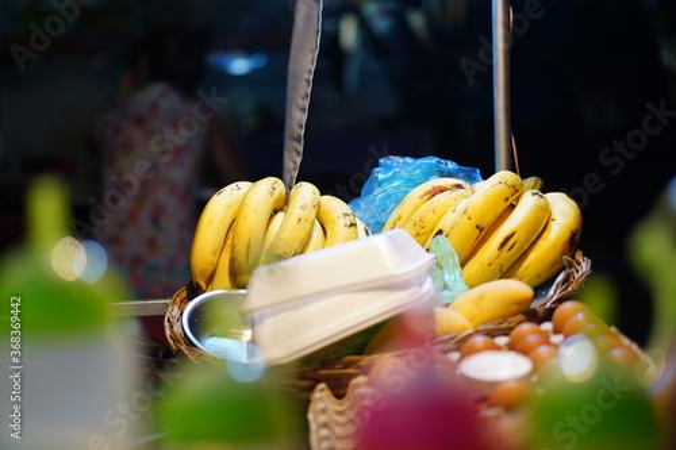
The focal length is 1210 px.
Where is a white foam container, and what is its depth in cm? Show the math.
Pixel: (334, 293)
Edges: (253, 325), (433, 256)
Span in pixels = √((433 − 253)² + (325 − 256)²) = 193 px
Real span ≈ 18.4 cm
Distance from the camera = focal length × real span ÷ span in pixels = 1210 × 18.4 ÷ 193 = 115.4 cm
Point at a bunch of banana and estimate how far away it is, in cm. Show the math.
Pixel: (494, 226)
Edges: (395, 208), (579, 239)
Span in pixels = √((579 − 395)² + (239 − 208)²) = 187 px
Real span ≈ 22.9 cm
Distance from the camera = focal length × real span ÷ span in pixels = 1210 × 22.9 ÷ 187 = 148.2 cm
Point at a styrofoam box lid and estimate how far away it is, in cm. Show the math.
Pixel: (337, 270)
Edges: (246, 293), (431, 254)
Span in pixels = √((431 − 246)² + (293 − 254)²) = 189 px
Real span ≈ 18.3 cm
Distance from the camera = focal length × real span ÷ span in pixels = 1210 × 18.3 ÷ 189 = 117.2 cm
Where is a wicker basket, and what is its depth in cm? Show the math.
Pixel: (364, 364)
Edges: (177, 352), (583, 283)
Span in pixels = √((583 − 177)² + (352 − 283)²) = 412 px
Real span ≈ 43.4 cm
Distance from the camera = focal length × real span ÷ span in pixels = 1210 × 43.4 ÷ 412 = 127.5 cm
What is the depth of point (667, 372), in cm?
85.2
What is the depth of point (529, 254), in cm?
148.8
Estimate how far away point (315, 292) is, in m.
1.15
